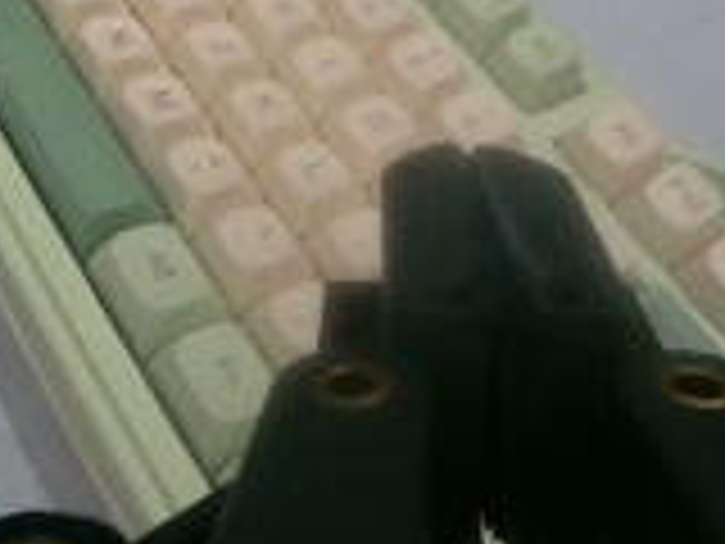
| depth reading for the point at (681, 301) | 0.19 meters |
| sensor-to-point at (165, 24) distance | 0.21 meters |
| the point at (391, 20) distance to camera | 0.22 meters |
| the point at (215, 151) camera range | 0.19 meters |
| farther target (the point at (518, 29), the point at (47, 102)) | the point at (518, 29) |
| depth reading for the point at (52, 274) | 0.18 meters |
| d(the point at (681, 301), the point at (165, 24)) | 0.12 meters |
